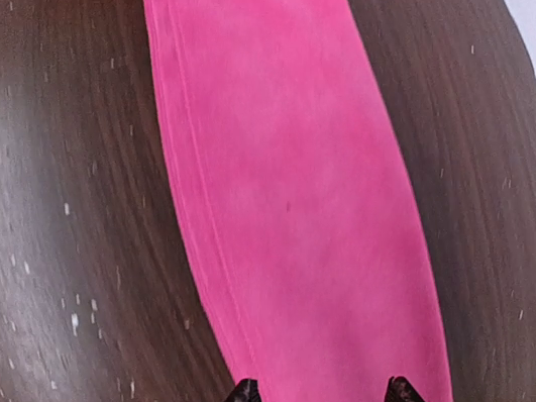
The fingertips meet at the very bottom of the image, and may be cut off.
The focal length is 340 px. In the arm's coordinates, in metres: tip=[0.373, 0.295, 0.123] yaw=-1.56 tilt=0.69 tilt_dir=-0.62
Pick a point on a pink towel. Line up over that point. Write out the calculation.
Pink towel: pixel (292, 193)
Where the gripper would land: (242, 328)
Error right in the image ≈ 0.031 m
Error up in the image ≈ 0.080 m
Image right, in the arm's axes = (cos(yaw), sin(yaw)) = (cos(-1.56), sin(-1.56)) = (0.011, -1.000)
Image up, in the arm's axes = (-sin(yaw), cos(yaw)) = (1.000, 0.011)
Move = error right · image right + error up · image up = 0.031 · (0.011, -1.000) + 0.080 · (1.000, 0.011) = (0.080, -0.030) m
Goal = tip + move = (0.373, 0.295) + (0.080, -0.030) = (0.453, 0.265) m
Length of the move = √(0.080² + (-0.030)²) = 0.085 m
Lined up before moving (within 0.02 m)? 0.085 ≥ 0.02, so no
